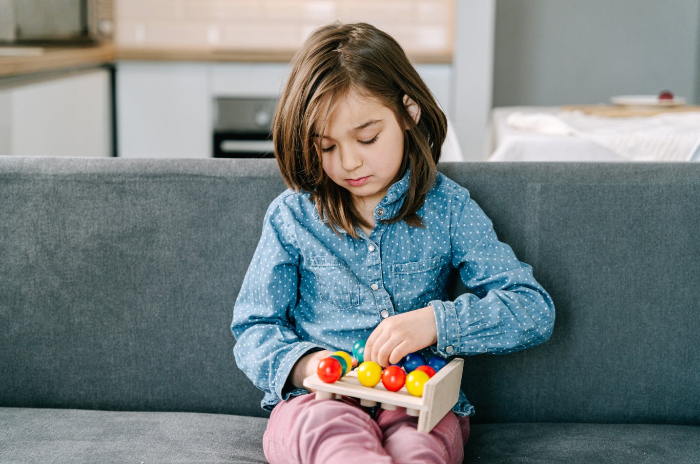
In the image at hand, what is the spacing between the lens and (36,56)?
272 cm

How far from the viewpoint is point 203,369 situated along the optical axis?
1283 millimetres

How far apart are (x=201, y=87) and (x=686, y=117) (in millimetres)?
2300

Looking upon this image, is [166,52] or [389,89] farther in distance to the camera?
[166,52]

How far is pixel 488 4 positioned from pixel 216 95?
141cm

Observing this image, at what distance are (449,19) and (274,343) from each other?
292 cm

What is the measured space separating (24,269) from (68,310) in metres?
0.11

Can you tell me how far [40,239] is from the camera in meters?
1.28

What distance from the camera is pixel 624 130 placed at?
2.07 metres

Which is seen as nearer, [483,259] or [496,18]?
[483,259]

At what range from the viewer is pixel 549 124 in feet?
7.08

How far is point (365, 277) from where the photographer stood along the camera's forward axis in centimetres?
114

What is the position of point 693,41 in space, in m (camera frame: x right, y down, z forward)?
(1.92, -1.06, 4.03)

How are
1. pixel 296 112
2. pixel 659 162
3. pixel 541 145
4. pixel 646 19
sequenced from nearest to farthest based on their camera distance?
pixel 296 112, pixel 659 162, pixel 541 145, pixel 646 19

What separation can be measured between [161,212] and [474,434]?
660 millimetres

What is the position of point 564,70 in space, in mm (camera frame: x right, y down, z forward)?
(1225, -921, 4109)

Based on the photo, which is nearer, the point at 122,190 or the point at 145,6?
the point at 122,190

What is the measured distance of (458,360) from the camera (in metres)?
1.02

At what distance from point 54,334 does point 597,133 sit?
5.06ft

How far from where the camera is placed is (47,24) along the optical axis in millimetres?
2973

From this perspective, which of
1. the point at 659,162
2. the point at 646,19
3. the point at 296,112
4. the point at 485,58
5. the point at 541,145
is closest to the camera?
the point at 296,112

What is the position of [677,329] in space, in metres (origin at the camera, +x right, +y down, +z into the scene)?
(0.56, 0.17, 1.23)

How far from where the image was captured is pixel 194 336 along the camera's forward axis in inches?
50.3
